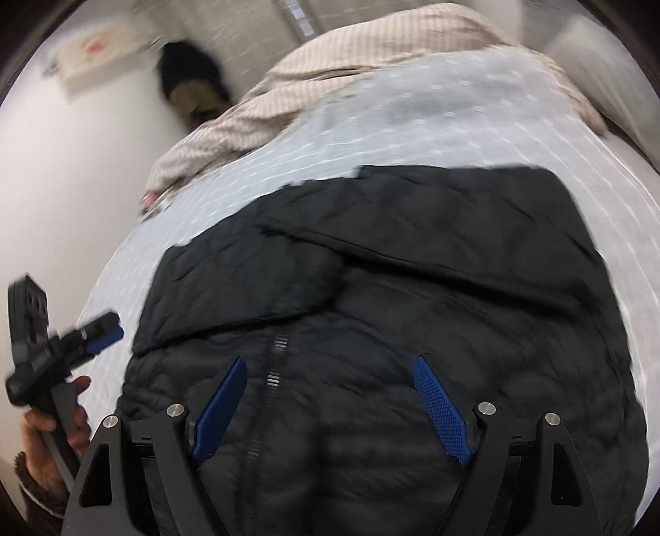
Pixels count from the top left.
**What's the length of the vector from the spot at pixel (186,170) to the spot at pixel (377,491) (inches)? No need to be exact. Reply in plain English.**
Straight-line distance, the spot at pixel (186,170) to the spot at pixel (377,491): 40 inches.

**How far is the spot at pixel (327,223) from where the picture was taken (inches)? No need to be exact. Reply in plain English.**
The photo places the spot at pixel (327,223) at a depth of 11 inches.

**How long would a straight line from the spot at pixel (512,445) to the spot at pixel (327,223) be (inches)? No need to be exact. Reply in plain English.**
The segment joining the spot at pixel (512,445) and the spot at pixel (327,223) has a length of 10 inches.

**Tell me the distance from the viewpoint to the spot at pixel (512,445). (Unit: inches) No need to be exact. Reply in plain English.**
The range from the camera to the spot at pixel (512,445) is 2 inches.

